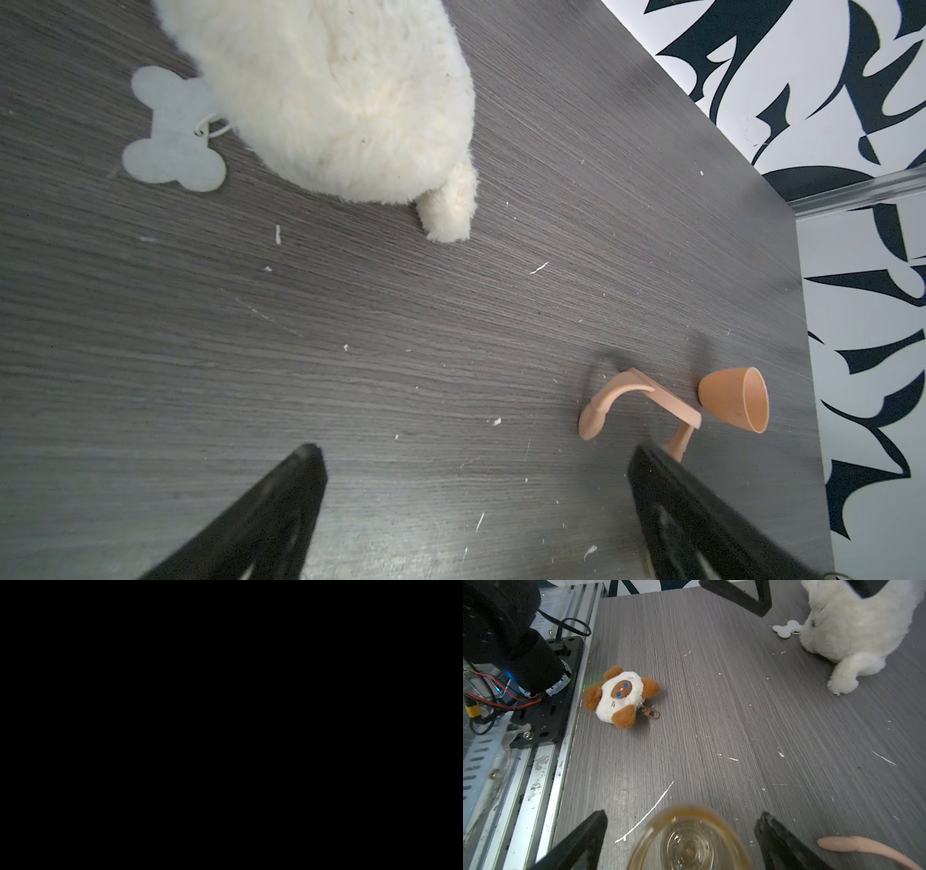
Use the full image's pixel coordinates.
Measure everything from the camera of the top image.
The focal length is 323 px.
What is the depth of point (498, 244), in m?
0.250
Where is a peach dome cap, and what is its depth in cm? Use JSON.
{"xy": [734, 398], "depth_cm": 33.4}
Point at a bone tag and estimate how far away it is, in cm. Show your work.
Location: (173, 131)
Endpoints: (172, 181), (184, 78)
Span in the image = √((184 − 172)² + (181 − 78)²) = 104 px
Physical span ≈ 5.0 cm
Distance = focal length × physical span / span in the image = 323 × 5.0 / 104 = 15.5 cm
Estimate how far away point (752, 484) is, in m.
0.407
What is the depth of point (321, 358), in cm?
17.5
